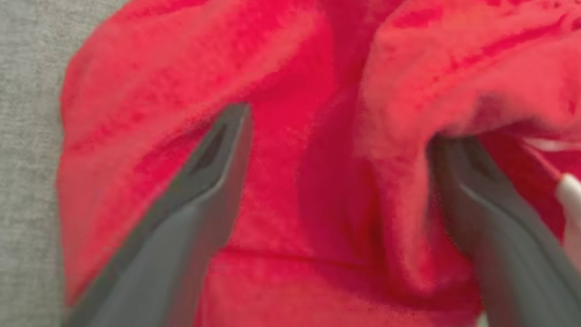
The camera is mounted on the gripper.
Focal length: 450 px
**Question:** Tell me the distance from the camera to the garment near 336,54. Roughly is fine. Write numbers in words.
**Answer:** Five inches

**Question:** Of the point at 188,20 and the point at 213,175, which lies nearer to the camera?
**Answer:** The point at 213,175

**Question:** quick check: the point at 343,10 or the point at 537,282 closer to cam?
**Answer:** The point at 537,282

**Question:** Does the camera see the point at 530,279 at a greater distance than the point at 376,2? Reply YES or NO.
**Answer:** NO

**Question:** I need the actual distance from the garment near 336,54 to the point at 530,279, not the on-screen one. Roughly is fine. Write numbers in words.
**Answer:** Three inches

